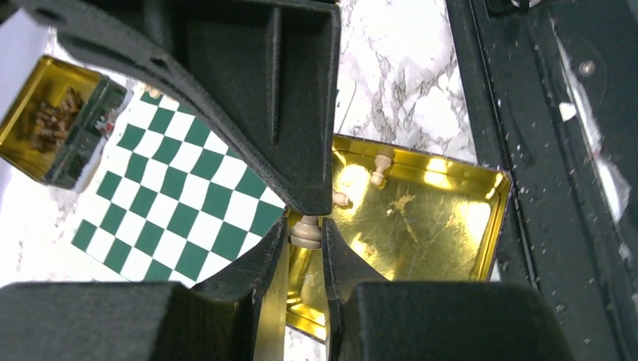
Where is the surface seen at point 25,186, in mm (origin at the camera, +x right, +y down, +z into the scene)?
(-474, 3, 517)

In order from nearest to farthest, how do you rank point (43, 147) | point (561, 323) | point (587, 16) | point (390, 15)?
1. point (561, 323)
2. point (587, 16)
3. point (390, 15)
4. point (43, 147)

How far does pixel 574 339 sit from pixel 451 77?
0.819ft

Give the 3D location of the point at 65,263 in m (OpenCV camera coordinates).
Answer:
(-0.350, 0.108, 0.439)

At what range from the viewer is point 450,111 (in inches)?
12.70

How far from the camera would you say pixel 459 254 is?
0.916ft

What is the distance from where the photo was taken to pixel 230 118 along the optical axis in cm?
12.2

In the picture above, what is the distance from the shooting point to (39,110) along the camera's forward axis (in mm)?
525

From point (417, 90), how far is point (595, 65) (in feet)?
0.50

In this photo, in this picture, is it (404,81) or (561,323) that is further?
(404,81)

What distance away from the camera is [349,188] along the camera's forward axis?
0.33m

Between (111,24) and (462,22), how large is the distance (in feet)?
1.15

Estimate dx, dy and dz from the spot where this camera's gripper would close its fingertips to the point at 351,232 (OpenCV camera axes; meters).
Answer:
(0.036, 0.028, 0.167)

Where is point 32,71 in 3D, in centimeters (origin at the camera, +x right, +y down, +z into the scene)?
(-45.4, -17.6, 50.6)

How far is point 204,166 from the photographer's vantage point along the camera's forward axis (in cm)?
40.3

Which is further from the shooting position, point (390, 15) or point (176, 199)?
point (176, 199)

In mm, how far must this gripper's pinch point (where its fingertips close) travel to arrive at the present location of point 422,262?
176

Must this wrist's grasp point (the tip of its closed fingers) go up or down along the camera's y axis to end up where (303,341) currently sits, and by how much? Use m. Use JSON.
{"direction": "down", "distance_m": 0.130}

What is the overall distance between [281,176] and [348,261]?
51 mm

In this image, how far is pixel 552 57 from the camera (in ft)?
0.99

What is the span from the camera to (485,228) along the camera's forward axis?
0.28m

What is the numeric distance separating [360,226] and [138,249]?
0.28 meters

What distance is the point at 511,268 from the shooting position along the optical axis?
27.0 cm

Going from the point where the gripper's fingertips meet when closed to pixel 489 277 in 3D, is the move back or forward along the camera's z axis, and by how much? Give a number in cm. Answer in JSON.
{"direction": "forward", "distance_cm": 7.8}

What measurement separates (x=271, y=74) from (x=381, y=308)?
11.1 centimetres

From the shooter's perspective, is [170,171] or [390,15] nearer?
[390,15]

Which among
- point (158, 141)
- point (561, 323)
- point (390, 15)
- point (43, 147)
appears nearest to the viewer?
point (561, 323)
